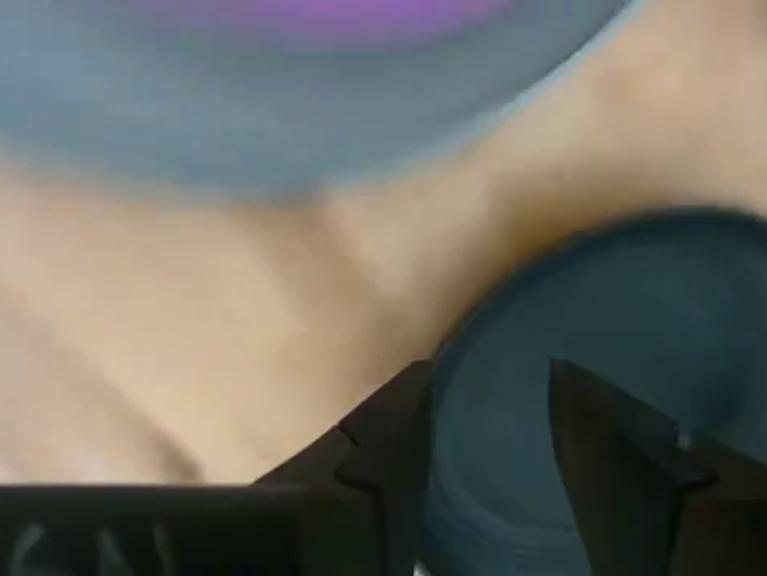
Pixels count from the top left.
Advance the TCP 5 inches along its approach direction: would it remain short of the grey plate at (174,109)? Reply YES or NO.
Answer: NO
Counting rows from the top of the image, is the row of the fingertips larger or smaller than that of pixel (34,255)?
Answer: larger
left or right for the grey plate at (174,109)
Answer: left
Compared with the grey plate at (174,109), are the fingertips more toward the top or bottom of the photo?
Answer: bottom
